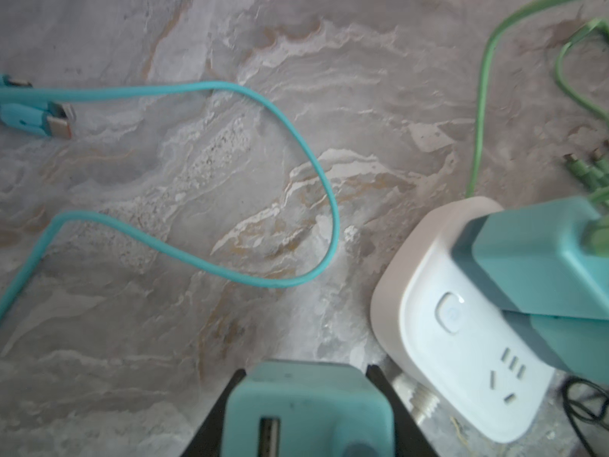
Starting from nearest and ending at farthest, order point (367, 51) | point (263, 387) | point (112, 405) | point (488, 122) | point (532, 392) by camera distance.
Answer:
1. point (263, 387)
2. point (112, 405)
3. point (532, 392)
4. point (367, 51)
5. point (488, 122)

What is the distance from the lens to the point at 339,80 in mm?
163

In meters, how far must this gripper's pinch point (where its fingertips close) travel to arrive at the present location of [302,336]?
0.040

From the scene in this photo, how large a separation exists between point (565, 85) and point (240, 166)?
28.5cm

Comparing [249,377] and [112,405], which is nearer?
[249,377]

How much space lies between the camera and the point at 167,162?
0.128 m

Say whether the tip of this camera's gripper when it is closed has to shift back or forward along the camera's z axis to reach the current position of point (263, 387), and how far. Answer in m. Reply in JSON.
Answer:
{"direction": "back", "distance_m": 0.031}

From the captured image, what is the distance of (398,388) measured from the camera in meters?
0.142

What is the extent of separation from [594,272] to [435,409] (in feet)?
0.349

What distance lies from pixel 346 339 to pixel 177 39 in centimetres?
17.6

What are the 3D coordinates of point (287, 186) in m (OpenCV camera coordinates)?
(-0.009, -0.022, 0.143)

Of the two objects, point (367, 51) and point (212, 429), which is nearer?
point (212, 429)

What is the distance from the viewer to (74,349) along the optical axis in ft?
0.352

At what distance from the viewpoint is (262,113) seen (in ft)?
0.478

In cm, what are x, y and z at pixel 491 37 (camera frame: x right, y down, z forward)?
(14.9, -14.2, 20.6)

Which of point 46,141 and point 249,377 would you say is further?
point 46,141

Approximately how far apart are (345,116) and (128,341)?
15.9 centimetres

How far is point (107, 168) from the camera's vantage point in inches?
4.77

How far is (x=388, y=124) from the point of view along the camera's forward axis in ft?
0.550

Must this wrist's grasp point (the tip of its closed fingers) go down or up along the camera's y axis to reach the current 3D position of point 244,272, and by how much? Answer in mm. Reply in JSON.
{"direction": "up", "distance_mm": 32}

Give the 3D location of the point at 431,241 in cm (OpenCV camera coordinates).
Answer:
(6.4, 0.6, 12.9)

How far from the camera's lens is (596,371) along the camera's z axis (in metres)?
0.106

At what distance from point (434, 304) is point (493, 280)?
0.027m

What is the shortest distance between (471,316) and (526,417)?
0.183 ft

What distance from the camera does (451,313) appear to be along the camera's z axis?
0.122 meters

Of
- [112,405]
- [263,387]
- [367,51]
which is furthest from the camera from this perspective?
[367,51]

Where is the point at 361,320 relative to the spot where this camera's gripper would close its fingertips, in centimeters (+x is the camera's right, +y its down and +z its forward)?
(3.2, -0.4, 4.9)
